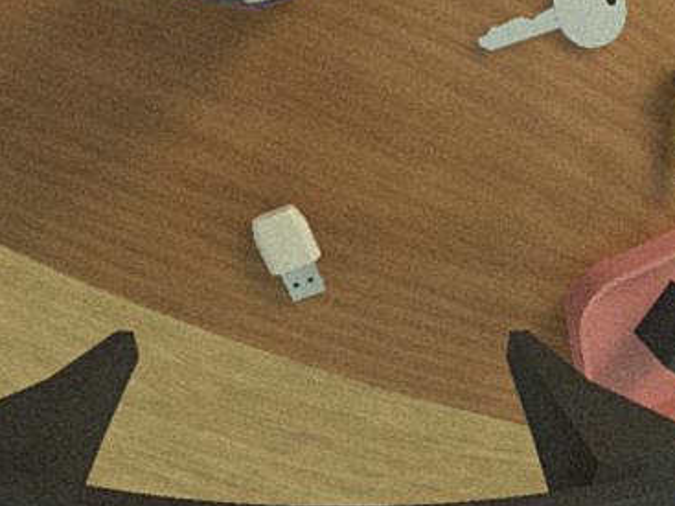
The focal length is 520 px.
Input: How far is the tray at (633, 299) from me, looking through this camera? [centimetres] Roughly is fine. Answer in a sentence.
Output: The scene depth at the tray at (633, 299) is 19 cm.
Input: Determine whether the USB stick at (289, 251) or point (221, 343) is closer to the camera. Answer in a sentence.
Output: The nearer to the camera, of the USB stick at (289, 251) and point (221, 343), is the USB stick at (289, 251).
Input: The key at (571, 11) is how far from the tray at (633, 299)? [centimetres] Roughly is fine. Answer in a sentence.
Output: Measured in 3D, the distance from the tray at (633, 299) to the key at (571, 11) is 11 cm.
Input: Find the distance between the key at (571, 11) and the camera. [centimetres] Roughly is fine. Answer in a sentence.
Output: The key at (571, 11) lies at roughly 14 cm from the camera.
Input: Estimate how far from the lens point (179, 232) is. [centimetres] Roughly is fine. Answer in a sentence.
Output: Looking through the camera, point (179, 232) is about 17 cm away.
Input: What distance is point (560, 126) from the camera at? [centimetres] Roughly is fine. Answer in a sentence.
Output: The estimated depth of point (560, 126) from the camera is 16 cm.
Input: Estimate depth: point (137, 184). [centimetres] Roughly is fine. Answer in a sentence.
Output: Seen from the camera, point (137, 184) lies at a depth of 17 cm.
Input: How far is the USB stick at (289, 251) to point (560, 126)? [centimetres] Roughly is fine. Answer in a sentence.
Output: As the crow flies, the USB stick at (289, 251) to point (560, 126) is 10 cm.
